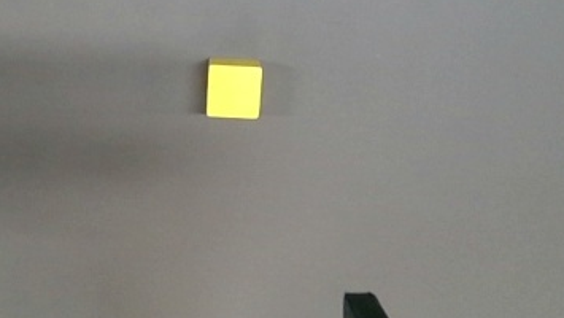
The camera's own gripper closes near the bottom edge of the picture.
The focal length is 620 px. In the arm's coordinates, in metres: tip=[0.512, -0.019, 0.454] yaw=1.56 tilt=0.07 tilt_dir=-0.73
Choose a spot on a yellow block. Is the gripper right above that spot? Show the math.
Yellow block: pixel (234, 80)
Where the gripper would land: (209, 69)
Offset right in the picture: about 0.023 m
Offset up in the picture: about -0.009 m
Picture right, in the arm's axes = (cos(yaw), sin(yaw)) = (cos(1.56), sin(1.56)) = (0.011, 1.000)
Picture up, in the arm's axes = (-sin(yaw), cos(yaw)) = (-1.000, 0.011)
Move = offset right * picture right + offset up * picture up = 0.023 * (0.011, 1.000) + (-0.009) * (-1.000, 0.011) = (0.009, 0.023) m
New position = tip + move = (0.512, -0.019) + (0.009, 0.023) = (0.521, 0.004) m
Length of the move = sqrt(0.009^2 + 0.023^2) = 0.025 m
Lined up (within 0.02 m)? 0.025 >= 0.02, so no
